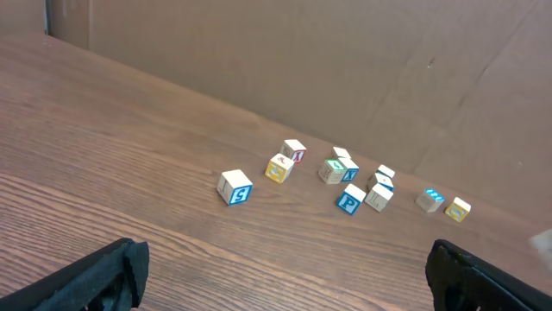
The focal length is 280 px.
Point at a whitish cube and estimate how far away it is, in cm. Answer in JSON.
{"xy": [429, 199], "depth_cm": 51.2}
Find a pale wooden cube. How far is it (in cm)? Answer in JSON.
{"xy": [235, 187], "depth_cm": 34.0}
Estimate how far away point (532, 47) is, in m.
0.502
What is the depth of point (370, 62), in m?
0.553
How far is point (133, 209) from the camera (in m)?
0.296
